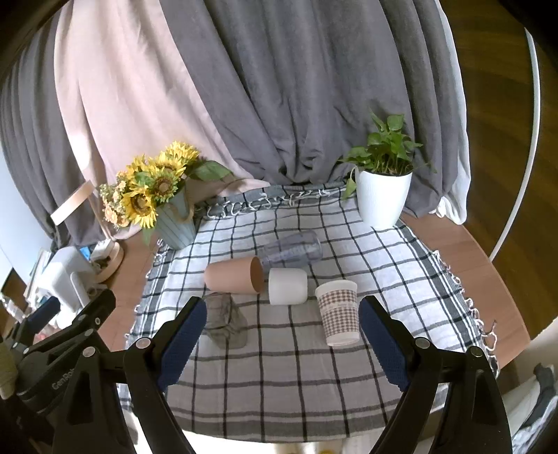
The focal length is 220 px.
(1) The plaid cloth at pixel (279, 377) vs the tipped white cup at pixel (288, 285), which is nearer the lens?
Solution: The plaid cloth
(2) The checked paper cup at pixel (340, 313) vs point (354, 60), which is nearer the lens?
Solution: The checked paper cup at pixel (340, 313)
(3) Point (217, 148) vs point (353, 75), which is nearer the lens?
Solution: Point (353, 75)
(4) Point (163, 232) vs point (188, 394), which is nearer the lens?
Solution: Point (188, 394)
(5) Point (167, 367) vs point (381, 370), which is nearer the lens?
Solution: Point (167, 367)
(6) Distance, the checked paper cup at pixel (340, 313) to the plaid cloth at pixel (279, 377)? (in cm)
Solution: Approximately 14.1 cm
